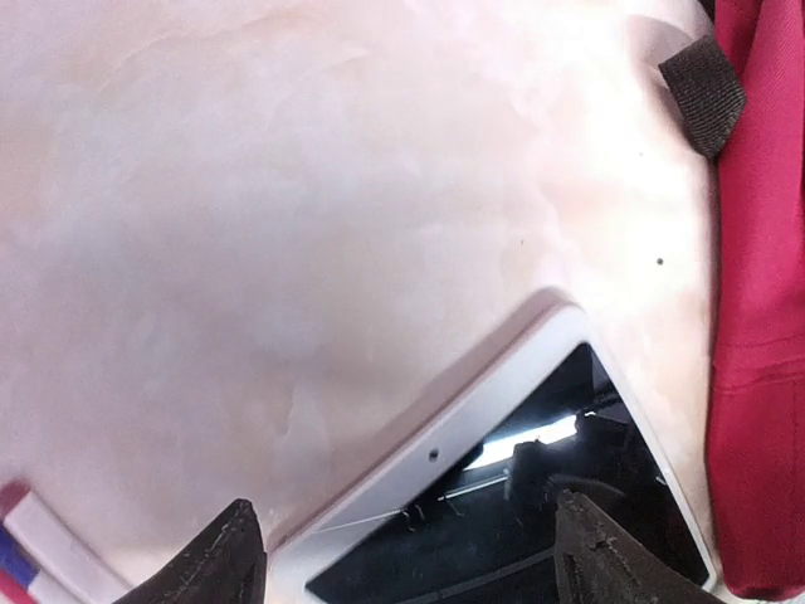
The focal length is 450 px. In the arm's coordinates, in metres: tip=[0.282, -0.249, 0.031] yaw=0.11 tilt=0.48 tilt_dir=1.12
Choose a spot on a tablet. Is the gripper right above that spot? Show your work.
Tablet: pixel (448, 522)
Where the gripper would land: (382, 477)
Offset right in the image ~ 0.020 m
Offset up in the image ~ -0.019 m
Image right, in the arm's axes = (cos(yaw), sin(yaw)) = (cos(0.11), sin(0.11)) = (0.994, 0.110)
Image up, in the arm's axes = (-sin(yaw), cos(yaw)) = (-0.110, 0.994)
Move = offset right * image right + offset up * image up = 0.020 * (0.994, 0.110) + (-0.019) * (-0.110, 0.994) = (0.022, -0.017) m
Target = tip + move = (0.282, -0.249) + (0.022, -0.017) = (0.304, -0.266) m
Length of the move = sqrt(0.022**2 + (-0.017)**2) = 0.028 m
Lined up (within 0.02 m)? 0.028 >= 0.02, so no
